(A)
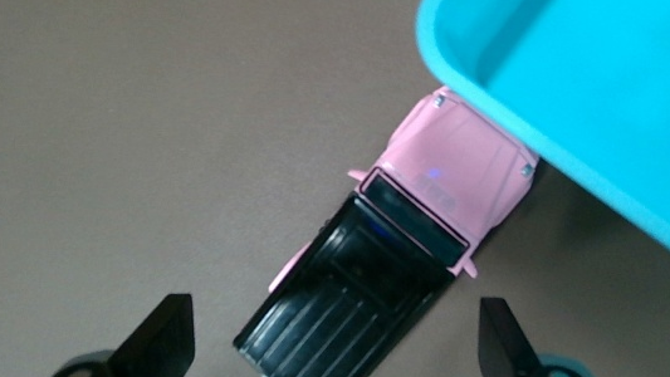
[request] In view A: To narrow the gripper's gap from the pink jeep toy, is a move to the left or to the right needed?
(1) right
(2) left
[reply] (1)
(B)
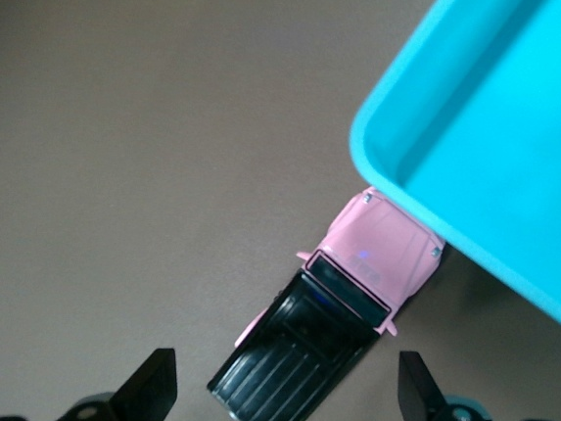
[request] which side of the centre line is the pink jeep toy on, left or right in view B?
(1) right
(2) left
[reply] (1)
